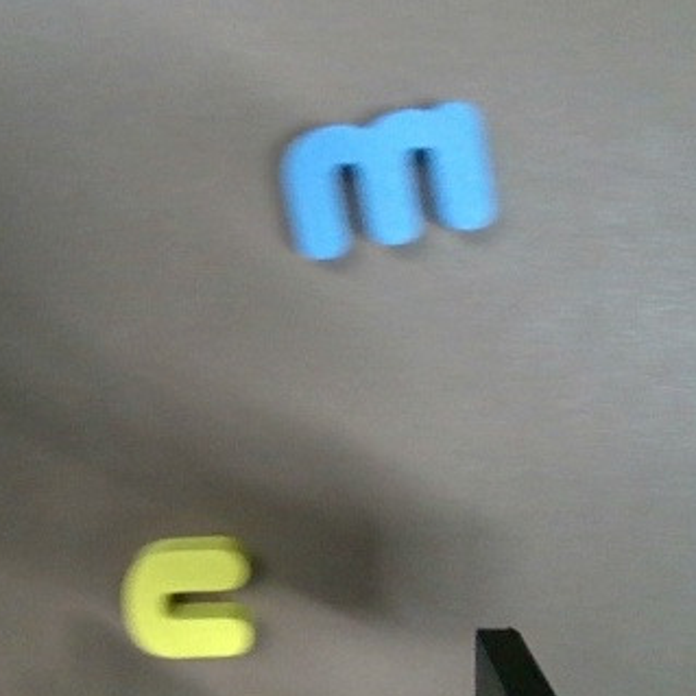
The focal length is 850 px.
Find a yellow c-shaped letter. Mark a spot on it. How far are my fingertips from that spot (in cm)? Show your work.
Where the fingertips would meet: pixel (228, 642), depth ~ 16.4 cm
Yellow c-shaped letter: pixel (175, 572), depth ~ 16.9 cm
Forward = object depth - fingertip depth = 16.9 - 16.4 = 0.5 cm
Right of the fingertips ~ -1.1 cm
Down from the fingertips ~ -1.2 cm
Straight-line distance = sqrt(forward**2 + right**2 + down**2) = sqrt(0.5**2 + (-1.1)**2 + (-1.2)**2) = 1.7 cm
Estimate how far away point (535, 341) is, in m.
0.168
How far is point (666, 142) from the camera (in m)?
0.162
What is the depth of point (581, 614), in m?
0.176
